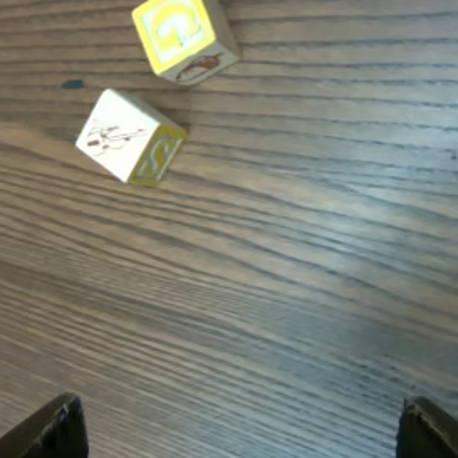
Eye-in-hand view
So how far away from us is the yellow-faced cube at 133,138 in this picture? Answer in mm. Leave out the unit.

226

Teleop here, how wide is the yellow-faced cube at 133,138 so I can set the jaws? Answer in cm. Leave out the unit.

4.0

